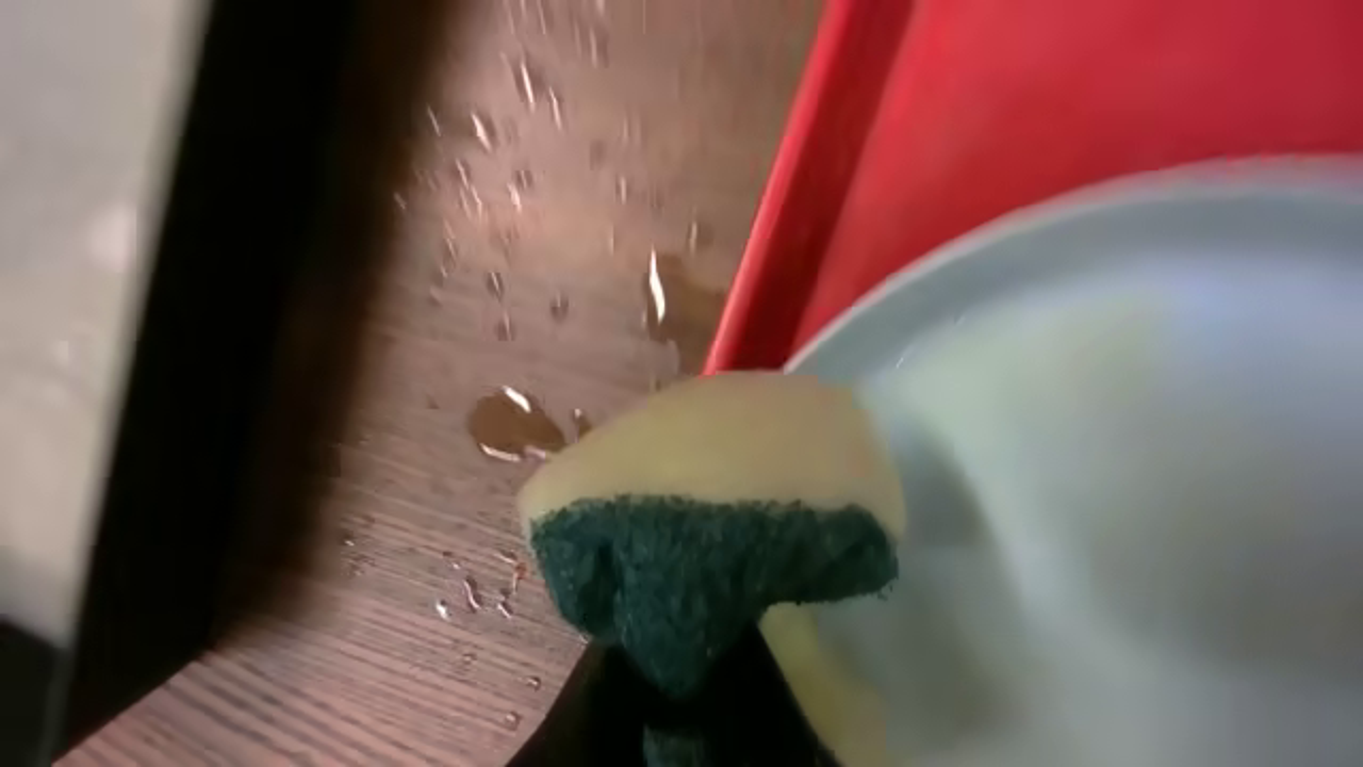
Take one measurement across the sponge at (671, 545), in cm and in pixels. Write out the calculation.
Real span ≈ 4.5 cm
Edge pixels: (560, 608), (874, 432)
Span in pixels = √((874 - 560)² + (608 - 432)²) = 360 px
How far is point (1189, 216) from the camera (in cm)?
11.3
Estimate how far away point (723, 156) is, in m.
0.145
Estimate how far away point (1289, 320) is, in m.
0.114
